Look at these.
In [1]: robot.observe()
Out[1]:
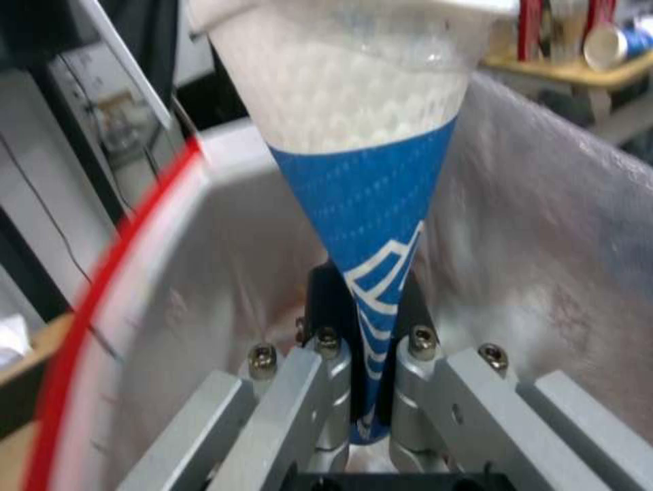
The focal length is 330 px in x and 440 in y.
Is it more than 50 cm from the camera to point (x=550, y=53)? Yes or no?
yes
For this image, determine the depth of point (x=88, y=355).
roughly 14.2 cm
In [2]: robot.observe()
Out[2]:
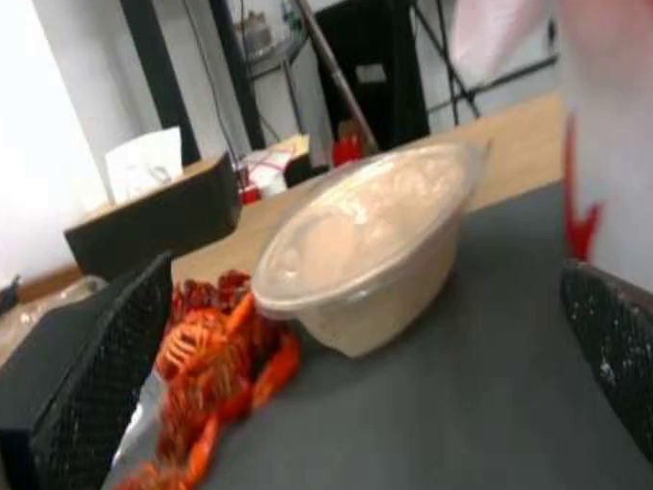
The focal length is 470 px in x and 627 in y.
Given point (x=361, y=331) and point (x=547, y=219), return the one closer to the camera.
point (x=361, y=331)
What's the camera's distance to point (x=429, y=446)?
roughly 28.3 cm
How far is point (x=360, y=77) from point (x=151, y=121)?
roughly 187.7 cm
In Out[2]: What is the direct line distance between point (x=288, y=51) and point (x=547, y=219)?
roughly 159.2 cm
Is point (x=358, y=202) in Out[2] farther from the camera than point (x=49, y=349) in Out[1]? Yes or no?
no
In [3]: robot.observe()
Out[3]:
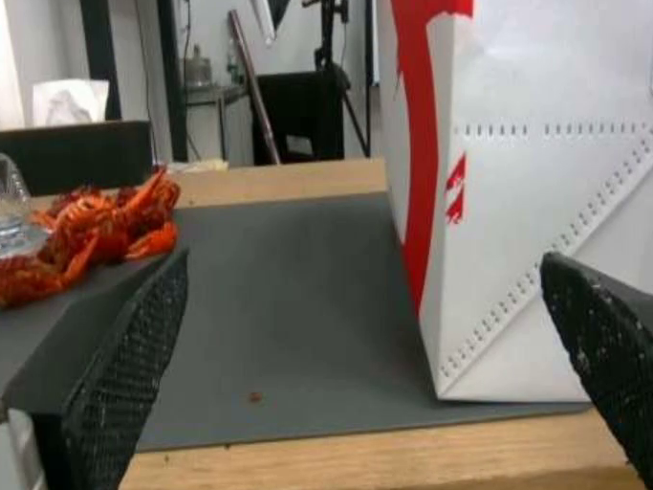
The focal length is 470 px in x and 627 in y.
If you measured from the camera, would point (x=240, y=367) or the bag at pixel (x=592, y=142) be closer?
the bag at pixel (x=592, y=142)
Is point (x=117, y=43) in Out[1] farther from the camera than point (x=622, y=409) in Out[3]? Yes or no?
yes
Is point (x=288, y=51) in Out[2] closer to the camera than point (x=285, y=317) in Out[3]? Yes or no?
no
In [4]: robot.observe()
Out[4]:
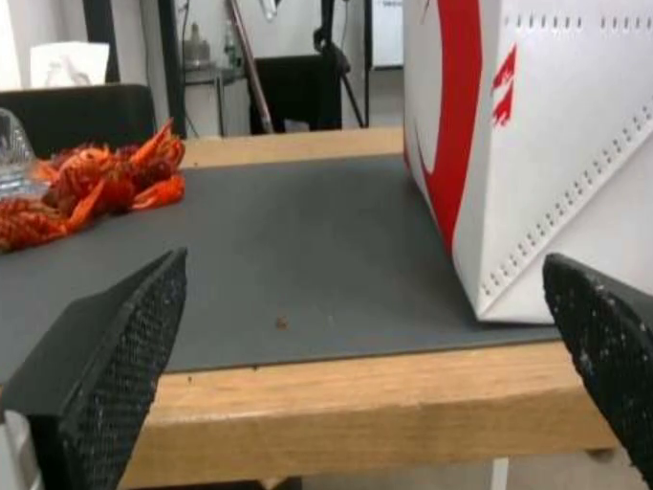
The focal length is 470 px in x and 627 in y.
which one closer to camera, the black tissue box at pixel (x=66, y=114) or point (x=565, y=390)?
point (x=565, y=390)
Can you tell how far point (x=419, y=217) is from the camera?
roughly 35.5 cm
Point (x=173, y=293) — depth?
roughly 11.7 cm
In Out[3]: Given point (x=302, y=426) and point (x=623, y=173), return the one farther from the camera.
point (x=302, y=426)
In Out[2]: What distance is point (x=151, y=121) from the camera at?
roughly 92.0 cm
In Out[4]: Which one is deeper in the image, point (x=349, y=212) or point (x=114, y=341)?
point (x=349, y=212)
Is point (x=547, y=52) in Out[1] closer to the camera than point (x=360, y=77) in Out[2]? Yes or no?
yes
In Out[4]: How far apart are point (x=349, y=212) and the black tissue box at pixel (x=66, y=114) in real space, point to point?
roughly 54.1 cm
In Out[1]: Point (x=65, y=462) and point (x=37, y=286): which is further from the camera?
point (x=37, y=286)
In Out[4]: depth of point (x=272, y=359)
roughly 19.9 cm
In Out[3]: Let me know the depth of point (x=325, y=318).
roughly 30.6 cm
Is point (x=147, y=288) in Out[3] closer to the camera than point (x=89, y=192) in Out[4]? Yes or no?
yes
